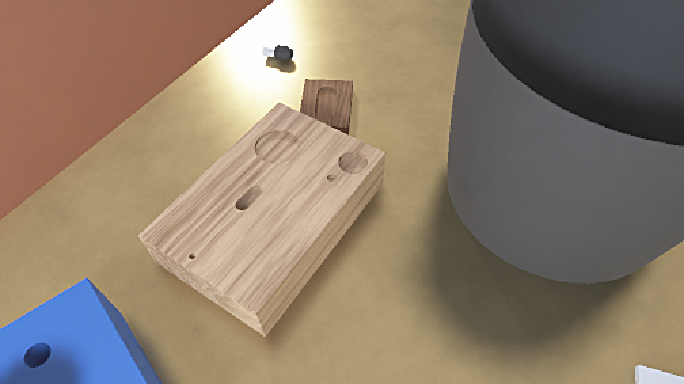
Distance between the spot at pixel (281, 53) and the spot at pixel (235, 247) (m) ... 0.27
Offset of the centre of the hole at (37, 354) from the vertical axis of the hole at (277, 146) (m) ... 0.22
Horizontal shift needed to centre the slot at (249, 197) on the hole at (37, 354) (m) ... 0.17
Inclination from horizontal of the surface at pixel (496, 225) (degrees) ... 84
